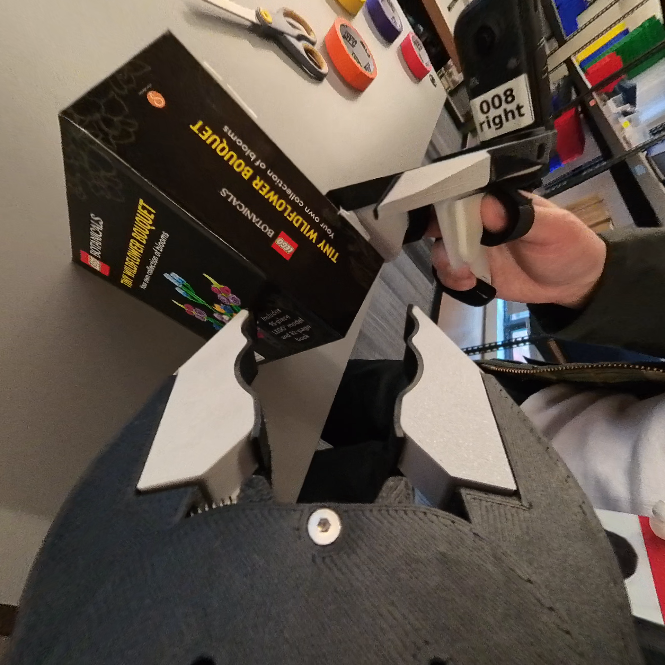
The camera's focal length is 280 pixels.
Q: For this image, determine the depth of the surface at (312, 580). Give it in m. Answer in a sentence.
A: The distance from the camera to the surface at (312, 580) is 0.044 meters.
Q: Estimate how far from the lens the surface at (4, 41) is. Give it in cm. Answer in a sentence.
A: From where the picture was taken, the surface at (4, 41) is about 17.5 centimeters away.
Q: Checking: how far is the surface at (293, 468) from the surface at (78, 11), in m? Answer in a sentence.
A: Measured point to point, the surface at (293, 468) and the surface at (78, 11) are 0.386 meters apart.
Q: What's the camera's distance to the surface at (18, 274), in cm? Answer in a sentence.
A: The surface at (18, 274) lies at roughly 15.4 centimeters from the camera.
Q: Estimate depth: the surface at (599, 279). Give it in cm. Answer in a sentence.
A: The estimated depth of the surface at (599, 279) from the camera is 19.2 centimeters.
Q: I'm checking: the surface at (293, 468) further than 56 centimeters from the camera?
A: Nope.
